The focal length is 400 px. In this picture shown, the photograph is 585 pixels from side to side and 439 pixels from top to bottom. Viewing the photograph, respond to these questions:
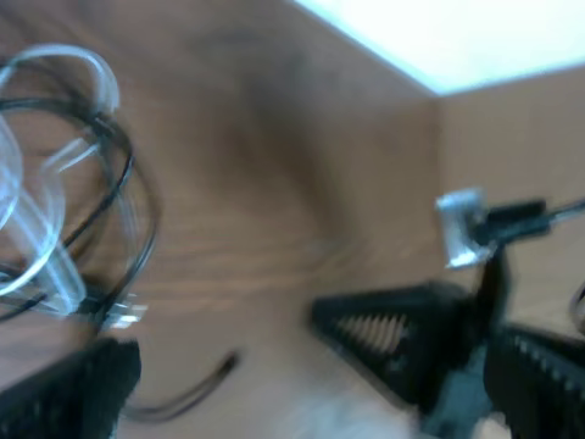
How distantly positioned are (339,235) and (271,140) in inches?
6.92

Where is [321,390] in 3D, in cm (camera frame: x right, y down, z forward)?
(3.7, 22.0, 50.7)

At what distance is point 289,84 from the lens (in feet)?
1.543

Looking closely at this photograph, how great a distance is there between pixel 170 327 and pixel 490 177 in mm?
754

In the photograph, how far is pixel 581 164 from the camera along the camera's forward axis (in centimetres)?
72.7

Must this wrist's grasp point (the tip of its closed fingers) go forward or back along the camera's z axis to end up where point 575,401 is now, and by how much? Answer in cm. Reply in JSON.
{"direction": "back", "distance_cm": 2.7}

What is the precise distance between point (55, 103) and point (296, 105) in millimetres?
271

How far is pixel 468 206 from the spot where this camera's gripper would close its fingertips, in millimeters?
152

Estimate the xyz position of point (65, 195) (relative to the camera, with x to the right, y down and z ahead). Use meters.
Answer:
(-0.156, -0.016, 0.280)

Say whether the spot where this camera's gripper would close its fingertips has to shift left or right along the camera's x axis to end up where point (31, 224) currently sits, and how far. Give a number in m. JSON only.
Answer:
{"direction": "left", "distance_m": 0.173}

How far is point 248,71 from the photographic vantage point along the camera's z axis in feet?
1.372

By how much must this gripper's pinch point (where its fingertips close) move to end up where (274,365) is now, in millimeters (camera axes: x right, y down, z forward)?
(-24, 128, 345)

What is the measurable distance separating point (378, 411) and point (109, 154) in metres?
0.557

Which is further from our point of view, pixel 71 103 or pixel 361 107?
pixel 361 107

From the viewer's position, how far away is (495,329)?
0.209m

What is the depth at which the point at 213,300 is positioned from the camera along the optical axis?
0.377 m

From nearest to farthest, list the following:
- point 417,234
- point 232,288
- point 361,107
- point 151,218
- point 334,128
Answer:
point 151,218 → point 232,288 → point 334,128 → point 361,107 → point 417,234

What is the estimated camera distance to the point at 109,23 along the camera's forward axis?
305 millimetres

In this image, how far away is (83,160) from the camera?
29.0 cm

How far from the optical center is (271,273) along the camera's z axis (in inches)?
17.31

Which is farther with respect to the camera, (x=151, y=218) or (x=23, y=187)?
(x=151, y=218)

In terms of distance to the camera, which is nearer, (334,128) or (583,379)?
(583,379)

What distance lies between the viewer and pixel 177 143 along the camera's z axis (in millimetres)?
350

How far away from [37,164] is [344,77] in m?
0.421

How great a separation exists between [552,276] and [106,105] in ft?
2.758

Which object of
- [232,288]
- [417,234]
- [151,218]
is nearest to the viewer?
[151,218]

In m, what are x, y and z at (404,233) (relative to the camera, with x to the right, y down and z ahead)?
(0.205, 0.026, 0.716)
